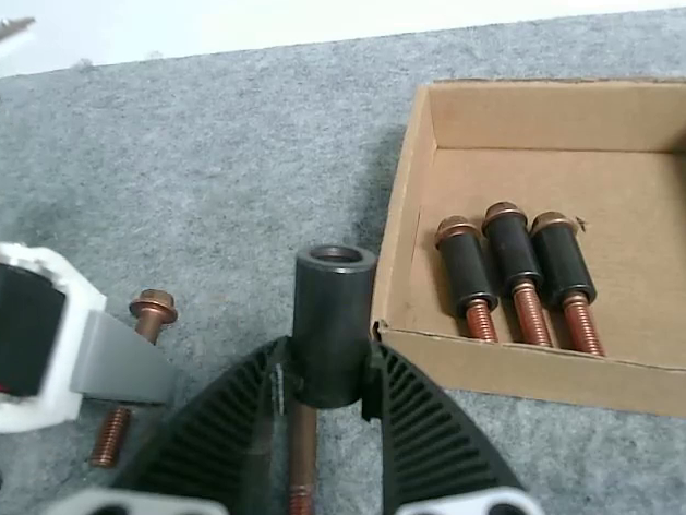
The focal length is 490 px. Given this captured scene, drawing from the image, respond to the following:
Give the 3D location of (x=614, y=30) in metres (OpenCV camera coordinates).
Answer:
(0.195, -0.163, 0.349)

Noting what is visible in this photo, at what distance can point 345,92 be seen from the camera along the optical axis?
0.34 m

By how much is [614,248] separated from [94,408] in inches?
9.12

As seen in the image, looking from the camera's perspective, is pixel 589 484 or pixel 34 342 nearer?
pixel 34 342

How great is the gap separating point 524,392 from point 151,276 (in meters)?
0.18

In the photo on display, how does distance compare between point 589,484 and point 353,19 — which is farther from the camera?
point 353,19

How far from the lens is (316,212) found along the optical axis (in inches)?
10.32

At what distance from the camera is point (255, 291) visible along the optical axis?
23.1 centimetres

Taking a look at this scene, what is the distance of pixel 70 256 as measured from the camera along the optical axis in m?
0.26

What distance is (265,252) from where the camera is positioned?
247mm

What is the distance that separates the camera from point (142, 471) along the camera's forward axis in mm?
78

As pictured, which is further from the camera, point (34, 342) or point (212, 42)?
point (212, 42)

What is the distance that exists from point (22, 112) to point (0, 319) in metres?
0.33

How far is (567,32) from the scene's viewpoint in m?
0.35

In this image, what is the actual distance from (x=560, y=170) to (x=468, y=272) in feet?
0.32

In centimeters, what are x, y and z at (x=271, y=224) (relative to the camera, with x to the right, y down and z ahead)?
(-3.8, -1.8, 26.0)

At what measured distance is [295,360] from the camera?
126 mm
